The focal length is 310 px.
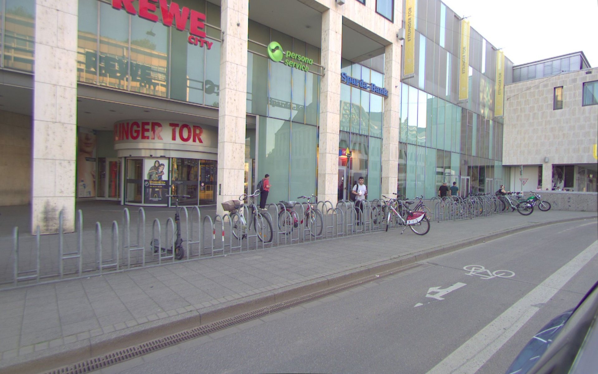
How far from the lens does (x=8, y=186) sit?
14.1 m

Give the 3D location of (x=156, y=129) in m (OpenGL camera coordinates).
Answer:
(-6.68, 2.49, -14.86)

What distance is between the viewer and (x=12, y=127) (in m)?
14.2

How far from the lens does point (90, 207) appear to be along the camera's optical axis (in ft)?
45.3

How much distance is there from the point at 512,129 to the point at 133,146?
42.3m

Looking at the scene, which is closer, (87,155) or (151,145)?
(151,145)

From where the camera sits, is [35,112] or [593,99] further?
[593,99]

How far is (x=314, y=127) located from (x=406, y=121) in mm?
9941

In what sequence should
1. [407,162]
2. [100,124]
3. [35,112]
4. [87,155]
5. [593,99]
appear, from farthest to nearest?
[593,99]
[407,162]
[87,155]
[100,124]
[35,112]

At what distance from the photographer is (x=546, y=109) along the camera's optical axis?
118ft

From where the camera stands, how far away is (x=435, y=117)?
27330 mm

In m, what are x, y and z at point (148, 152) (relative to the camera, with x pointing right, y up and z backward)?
(-7.18, 1.44, -15.12)

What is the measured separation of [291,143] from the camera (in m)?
16.9

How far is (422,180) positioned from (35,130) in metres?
25.3

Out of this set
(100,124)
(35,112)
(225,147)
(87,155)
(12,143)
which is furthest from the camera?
(87,155)

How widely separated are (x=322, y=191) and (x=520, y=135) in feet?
117

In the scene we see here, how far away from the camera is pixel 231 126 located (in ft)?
35.9

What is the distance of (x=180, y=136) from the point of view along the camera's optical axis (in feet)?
49.9

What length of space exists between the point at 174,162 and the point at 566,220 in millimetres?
19724

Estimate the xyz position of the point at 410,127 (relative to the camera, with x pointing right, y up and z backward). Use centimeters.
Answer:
(922, 431, -2469)

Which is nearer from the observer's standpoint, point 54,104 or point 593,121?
point 54,104

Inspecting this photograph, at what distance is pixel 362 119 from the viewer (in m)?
20.7

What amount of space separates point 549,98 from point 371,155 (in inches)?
1138
